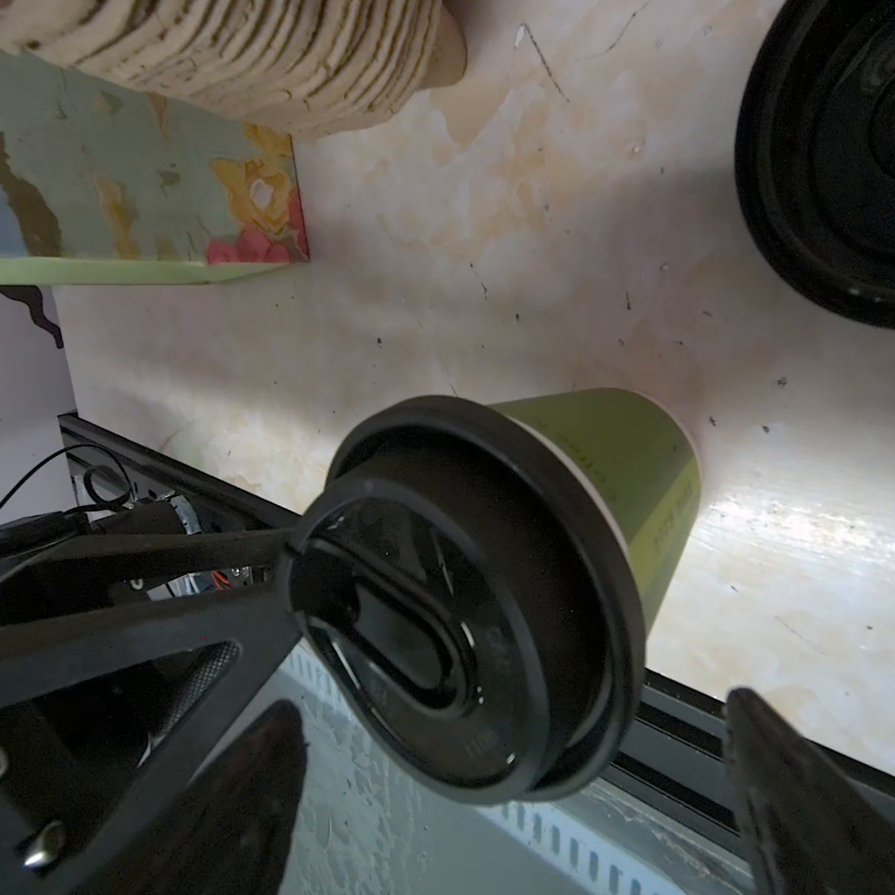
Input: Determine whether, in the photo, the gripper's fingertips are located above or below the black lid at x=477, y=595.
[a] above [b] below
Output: [b] below
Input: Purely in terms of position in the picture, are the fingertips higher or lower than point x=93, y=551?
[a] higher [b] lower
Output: [b] lower
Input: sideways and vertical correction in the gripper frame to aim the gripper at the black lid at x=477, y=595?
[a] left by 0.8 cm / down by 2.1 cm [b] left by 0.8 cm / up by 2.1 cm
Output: [b] left by 0.8 cm / up by 2.1 cm
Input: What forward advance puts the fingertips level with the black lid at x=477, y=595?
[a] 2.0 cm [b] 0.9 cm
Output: [b] 0.9 cm
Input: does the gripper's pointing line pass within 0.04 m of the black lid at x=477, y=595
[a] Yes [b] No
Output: [a] Yes
